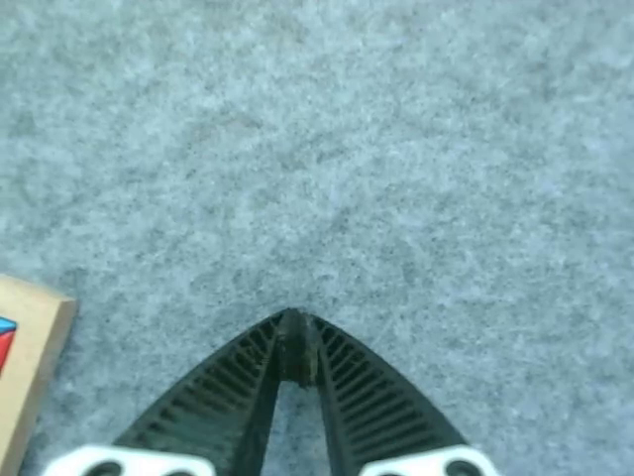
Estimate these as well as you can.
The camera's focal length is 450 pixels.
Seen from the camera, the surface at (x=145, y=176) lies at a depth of 13.5 centimeters.
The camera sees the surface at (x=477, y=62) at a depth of 13.7 centimeters.
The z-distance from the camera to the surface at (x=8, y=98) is 14.0 centimeters.
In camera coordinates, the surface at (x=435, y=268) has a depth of 12.8 centimeters.
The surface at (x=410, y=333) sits 12.6 centimeters from the camera.
